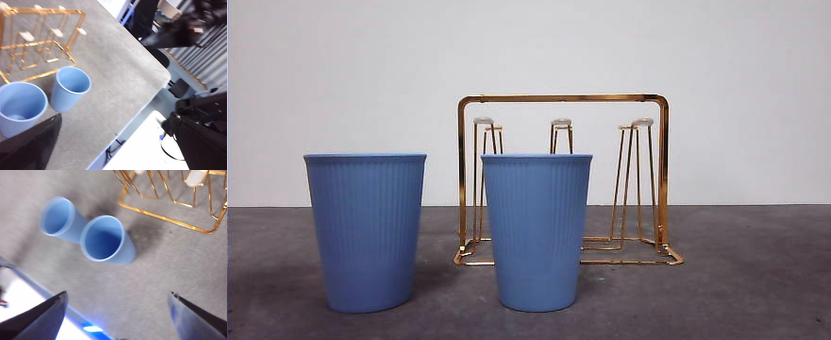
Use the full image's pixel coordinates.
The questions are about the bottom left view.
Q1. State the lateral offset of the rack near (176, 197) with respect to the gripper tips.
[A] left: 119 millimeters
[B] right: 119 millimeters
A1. B

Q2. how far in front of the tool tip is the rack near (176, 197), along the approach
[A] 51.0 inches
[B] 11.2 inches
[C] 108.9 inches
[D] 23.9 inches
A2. B

